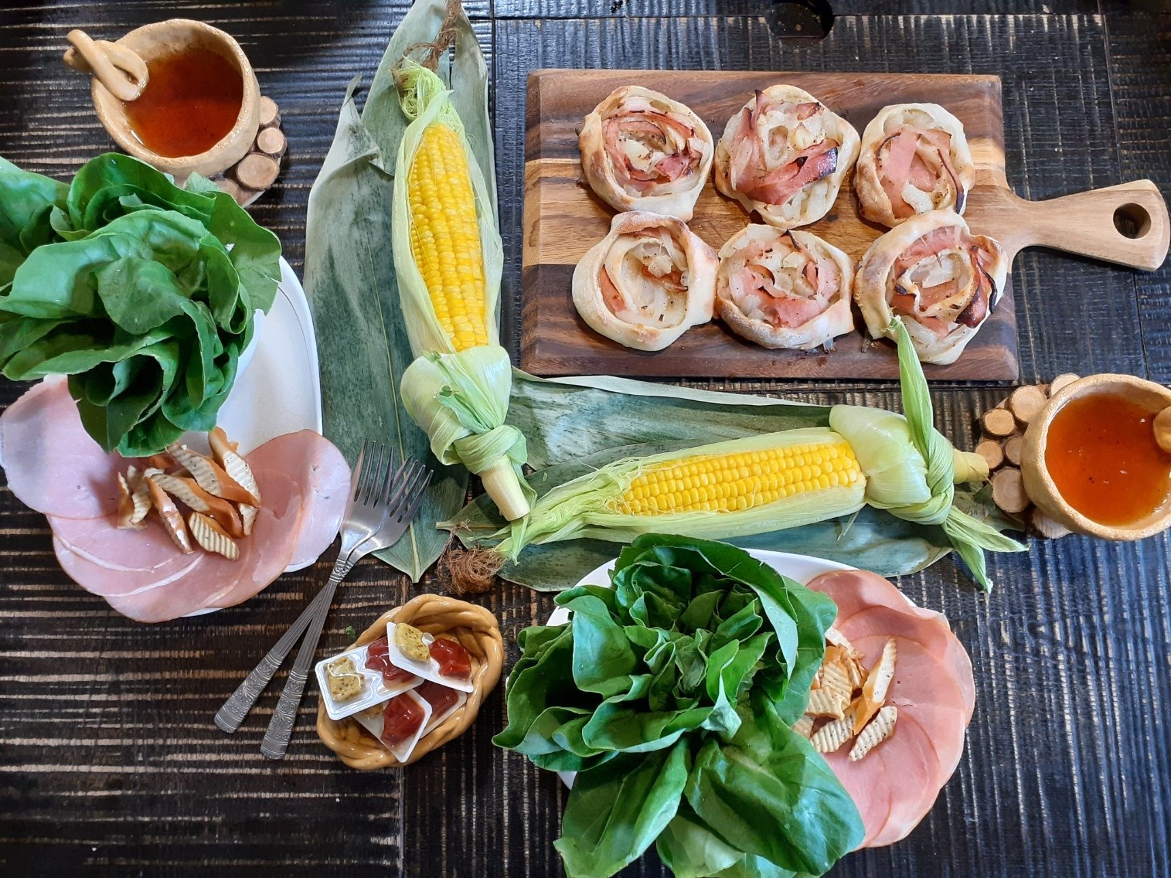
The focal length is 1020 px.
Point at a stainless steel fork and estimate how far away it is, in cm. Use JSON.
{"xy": [356, 546], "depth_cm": 57.5}
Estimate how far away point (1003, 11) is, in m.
0.67
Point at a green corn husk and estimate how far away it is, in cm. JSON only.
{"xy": [875, 442], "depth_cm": 56.1}
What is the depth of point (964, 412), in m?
0.61
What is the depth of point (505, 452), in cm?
56.6
